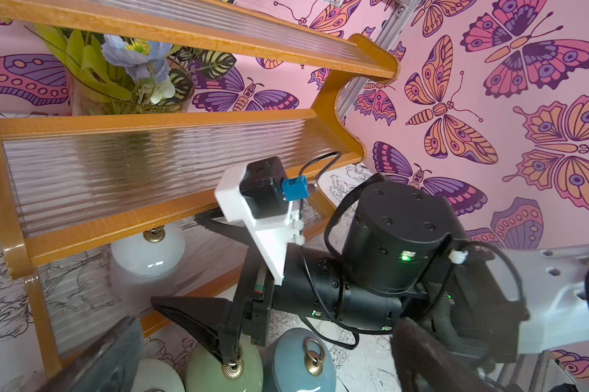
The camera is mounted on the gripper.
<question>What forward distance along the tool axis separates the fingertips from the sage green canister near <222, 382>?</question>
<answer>0.067 m.</answer>
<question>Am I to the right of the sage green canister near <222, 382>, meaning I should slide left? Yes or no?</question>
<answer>Yes.</answer>
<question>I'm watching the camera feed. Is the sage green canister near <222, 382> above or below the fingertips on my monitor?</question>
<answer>Below.</answer>
